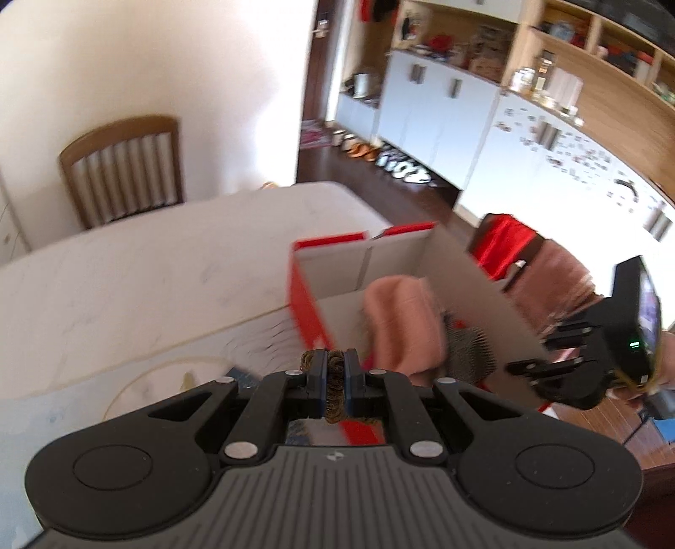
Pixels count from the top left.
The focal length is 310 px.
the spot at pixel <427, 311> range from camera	0.262 m
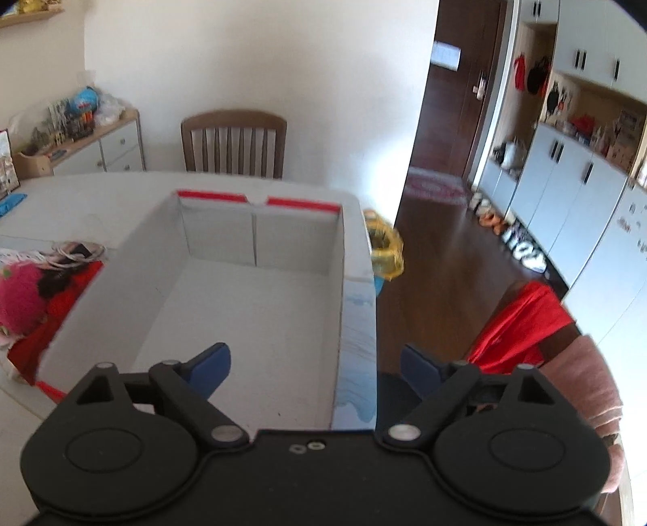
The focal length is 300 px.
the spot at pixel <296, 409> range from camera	0.259 m
